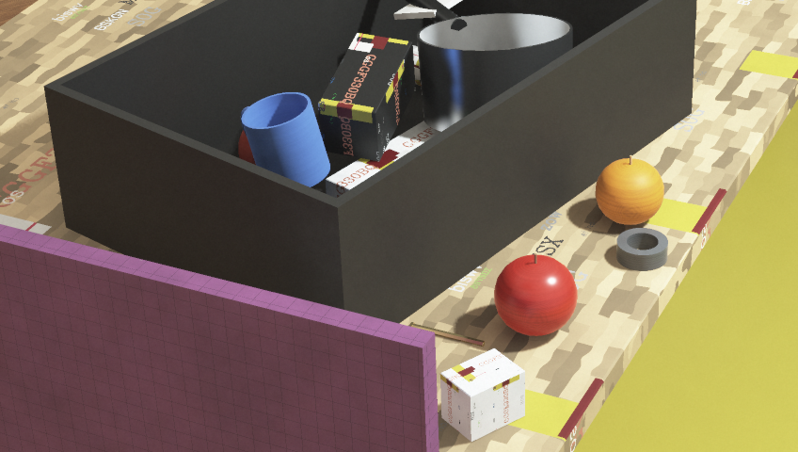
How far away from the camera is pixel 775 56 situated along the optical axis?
228.6 cm

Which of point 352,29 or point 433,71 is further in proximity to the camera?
point 352,29

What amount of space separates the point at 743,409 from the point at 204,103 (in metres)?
1.015

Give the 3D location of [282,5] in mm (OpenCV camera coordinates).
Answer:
(-133, -252, 2157)

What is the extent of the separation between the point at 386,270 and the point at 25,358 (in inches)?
16.46

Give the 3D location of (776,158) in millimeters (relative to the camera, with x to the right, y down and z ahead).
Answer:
(660, -118, 3306)

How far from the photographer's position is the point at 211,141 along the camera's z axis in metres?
2.137

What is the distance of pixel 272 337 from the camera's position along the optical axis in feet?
4.453

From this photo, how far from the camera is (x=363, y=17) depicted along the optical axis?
2281 mm

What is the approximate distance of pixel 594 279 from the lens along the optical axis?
1893 millimetres

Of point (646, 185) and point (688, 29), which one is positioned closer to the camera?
point (646, 185)

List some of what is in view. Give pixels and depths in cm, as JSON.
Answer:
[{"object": "pot", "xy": [481, 71], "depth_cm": 199.2}]

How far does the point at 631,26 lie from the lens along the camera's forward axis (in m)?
2.006

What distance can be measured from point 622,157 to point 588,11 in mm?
208

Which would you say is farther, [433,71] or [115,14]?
[115,14]

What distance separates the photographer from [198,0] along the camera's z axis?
2485mm

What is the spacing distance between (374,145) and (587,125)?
22.7 centimetres

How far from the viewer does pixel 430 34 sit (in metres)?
2.107
